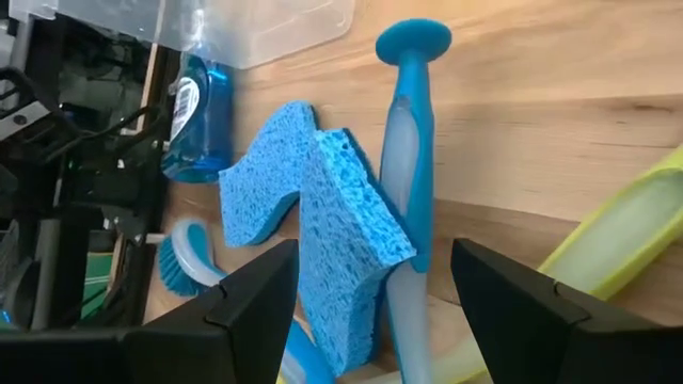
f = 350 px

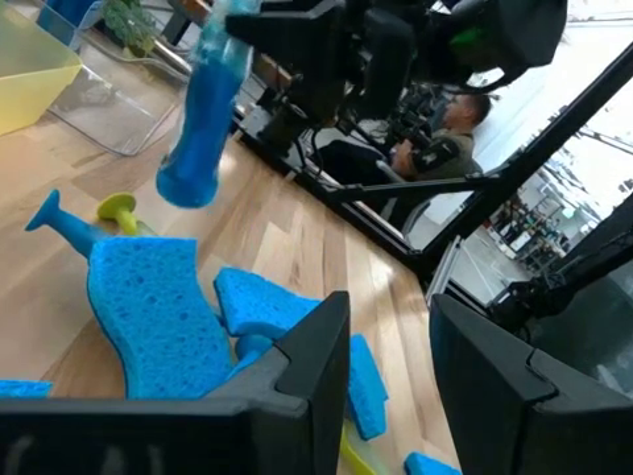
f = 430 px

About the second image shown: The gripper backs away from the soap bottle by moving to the right.
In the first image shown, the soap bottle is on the left.
